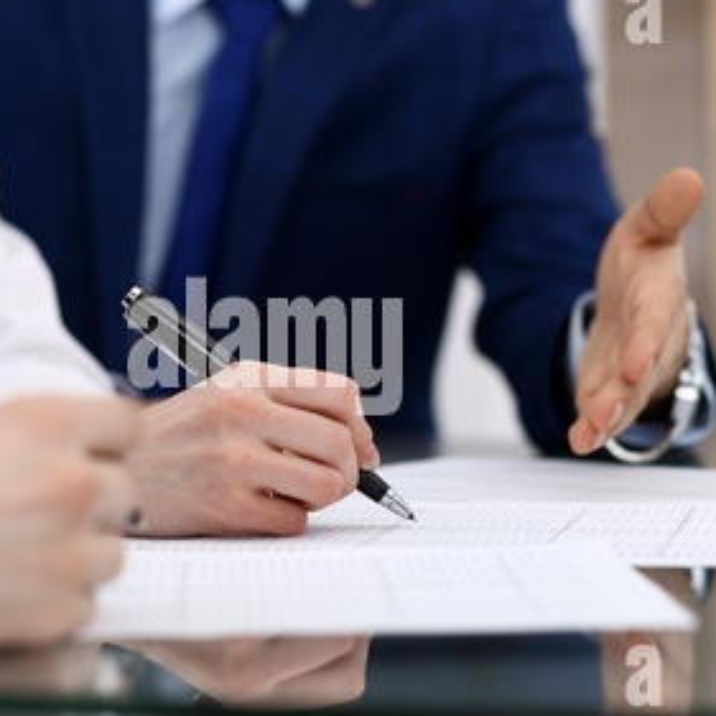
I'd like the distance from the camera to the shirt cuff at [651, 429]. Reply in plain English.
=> Looking through the camera, the shirt cuff at [651, 429] is about 107 centimetres away.
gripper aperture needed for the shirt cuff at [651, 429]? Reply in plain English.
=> In reality, the shirt cuff at [651, 429] is 8 centimetres wide.
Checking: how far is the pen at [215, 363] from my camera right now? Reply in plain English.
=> In camera coordinates, the pen at [215, 363] has a depth of 86 centimetres.
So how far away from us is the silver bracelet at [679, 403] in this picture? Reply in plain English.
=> In camera coordinates, the silver bracelet at [679, 403] has a depth of 106 centimetres.
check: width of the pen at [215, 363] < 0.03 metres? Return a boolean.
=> True
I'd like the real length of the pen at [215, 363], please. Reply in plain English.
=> The length of the pen at [215, 363] is about 14 centimetres.
